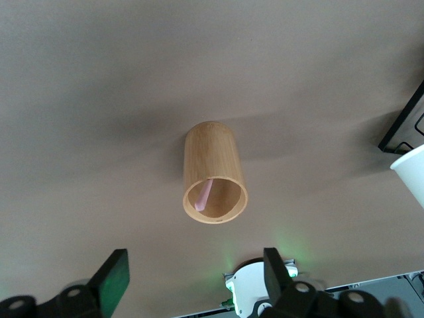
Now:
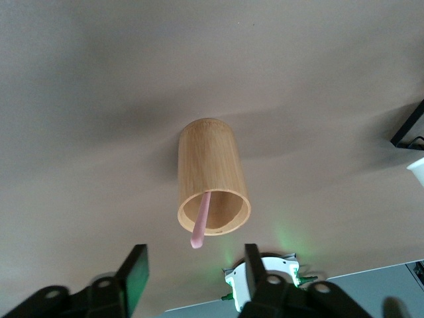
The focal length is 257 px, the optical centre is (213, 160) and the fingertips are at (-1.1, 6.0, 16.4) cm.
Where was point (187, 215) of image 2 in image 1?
[191, 204]
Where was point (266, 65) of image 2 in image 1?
[263, 75]
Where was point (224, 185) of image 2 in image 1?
[225, 174]
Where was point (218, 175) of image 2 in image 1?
[219, 166]
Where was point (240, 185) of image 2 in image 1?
[239, 175]
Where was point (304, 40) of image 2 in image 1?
[297, 52]
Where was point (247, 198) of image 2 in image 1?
[244, 186]
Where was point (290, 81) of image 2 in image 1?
[285, 89]
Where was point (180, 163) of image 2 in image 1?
[186, 159]
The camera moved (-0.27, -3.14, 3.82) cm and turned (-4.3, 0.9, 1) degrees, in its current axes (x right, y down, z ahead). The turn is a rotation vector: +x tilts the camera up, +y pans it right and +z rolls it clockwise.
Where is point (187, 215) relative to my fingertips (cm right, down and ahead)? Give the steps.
In image 1: (191, 204)
Lens distortion: small
Corrected for the turn = (191, 204) rotated by (4.3, -0.9, -1) degrees = (188, 185)
Shift in y = 185 - 215 = -30 px
Pixels from centre = 185 - 160 = 25 px
Depth = (focal length × move down - pixels from centre × move ahead) / shift = (257 × (-3.14) - 25 × 3.82) / (-30) = (-806.98 - 95.5) / (-30) = -902.48 / (-30) = 30.1 cm
Right of the camera = (x - centre x) × depth / focal length = (187 - 213) × 30.1 / 257 = -3.0 cm
Down from the camera = (y - centre y) × depth / focal length = (215 - 160) × 30.1 / 257 = 6.4 cm
From the fingertips = (right, down, depth) - fingertips = (-3.0, 6.4, 30.1) - (-1.1, 6.0, 16.4) = (-1.9, 0.4, 13.7) cm
Is that point where the fingertips would close? no
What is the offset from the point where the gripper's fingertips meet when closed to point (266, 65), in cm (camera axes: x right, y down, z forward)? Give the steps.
In image 1: (263, 75)
Lens distortion: small
Corrected for the turn = (263, 75) rotated by (4.3, -0.9, -1) degrees = (258, 52)
Shift in y = 52 - 65 = -13 px
Pixels from centre = 52 - 160 = -108 px
Depth = (focal length × move down - pixels from centre × move ahead) / shift = (257 × (-3.14) - (-108) × 3.82) / (-13) = (-806.98 - (-412.56)) / (-13) = -394.42 / (-13) = 30.3 cm
Right of the camera = (x - centre x) × depth / focal length = (266 - 213) × 30.3 / 257 = 6.2 cm
Down from the camera = (y - centre y) × depth / focal length = (65 - 160) × 30.3 / 257 = -11.2 cm
From the fingertips = (right, down, depth) - fingertips = (6.2, -11.2, 30.3) - (-1.1, 6.0, 16.4) = (7.3, -17.2, 13.9) cm
Is that point where the fingertips would close? no
